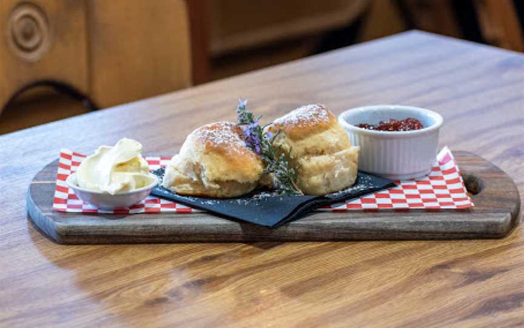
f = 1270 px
Looking at this photo, what's the depth of the herb sprig at (267,151), in inches? Use a full sentence.
Along the camera's viewing axis, the herb sprig at (267,151) is 39.6 inches out.
Is the spot at (21,53) more in the foreground than the spot at (266,232)? (yes/no)
no
Checking: how far is the red and white checkered paper from my camera right now, in inches? Use a full sentence.
The depth of the red and white checkered paper is 40.0 inches.
How far into the scene is the white ceramic bowl at (394,143), counting from the camera, in inches? Use a full sentence.
The z-distance from the camera to the white ceramic bowl at (394,143) is 41.5 inches.
From the camera's point of view, is the spot at (190,230) more than 20 inches away? (yes/no)
yes
How far away does the spot at (426,174) sit from the point where this was shot, in inches? Use a full sentence.
The distance between the lens and the spot at (426,174) is 41.8 inches.
How long would a straight line from the herb sprig at (267,151) to the red and white checkered paper at (389,198) be, in inches? Use a full sentence.
A string stretched from the herb sprig at (267,151) to the red and white checkered paper at (389,198) would measure 4.2 inches.
